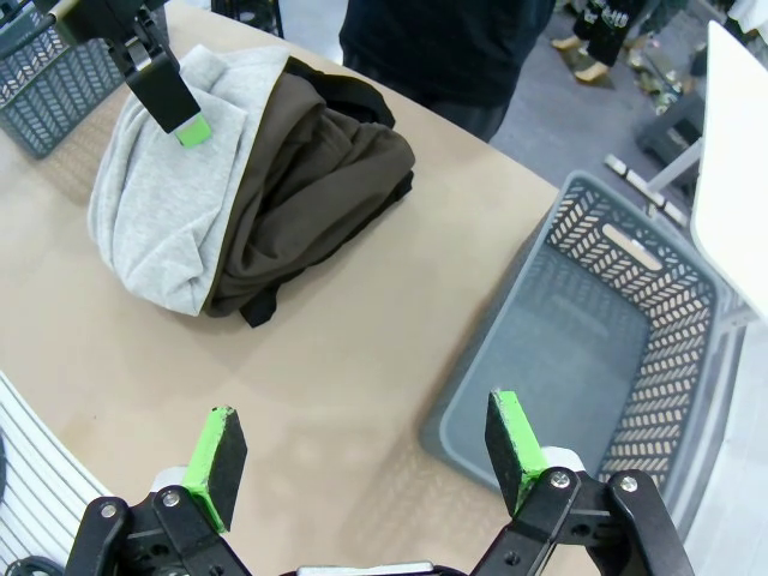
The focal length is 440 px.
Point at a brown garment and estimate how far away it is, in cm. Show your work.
Location: (324, 171)
Edge pixels: (237, 308), (348, 118)
Size in pixels = √((348 - 237)² + (308 - 118)²) = 220 px
True size ≈ 19.6 cm
Depth = focal length · true size / size in pixels = 440 · 19.6 / 220 = 39.2 cm
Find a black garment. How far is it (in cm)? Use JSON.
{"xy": [457, 51], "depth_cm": 57.8}
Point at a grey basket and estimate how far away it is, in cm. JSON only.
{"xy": [598, 336], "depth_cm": 47.5}
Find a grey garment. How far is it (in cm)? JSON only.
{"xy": [163, 195], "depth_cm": 30.4}
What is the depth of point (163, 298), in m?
0.318
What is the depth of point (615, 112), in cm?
190.9
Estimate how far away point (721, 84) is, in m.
0.782
